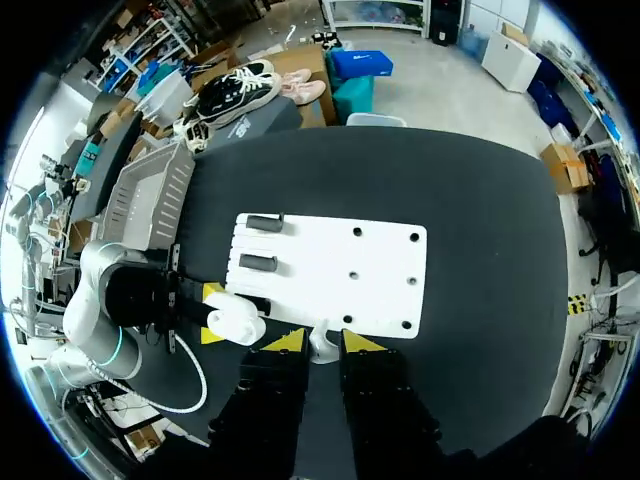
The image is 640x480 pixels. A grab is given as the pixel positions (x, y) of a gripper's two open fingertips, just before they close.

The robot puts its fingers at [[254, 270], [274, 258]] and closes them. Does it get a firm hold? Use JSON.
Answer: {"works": false, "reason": "too_narrow"}

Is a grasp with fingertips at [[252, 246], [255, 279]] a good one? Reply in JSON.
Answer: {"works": true}

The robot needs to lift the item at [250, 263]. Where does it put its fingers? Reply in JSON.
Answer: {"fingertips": [[262, 277], [266, 250]]}

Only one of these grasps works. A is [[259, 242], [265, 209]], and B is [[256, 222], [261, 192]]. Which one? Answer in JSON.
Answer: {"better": "A", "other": "finger_hits_object"}

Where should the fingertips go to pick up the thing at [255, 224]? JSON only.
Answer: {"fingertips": [[267, 239], [271, 212]]}

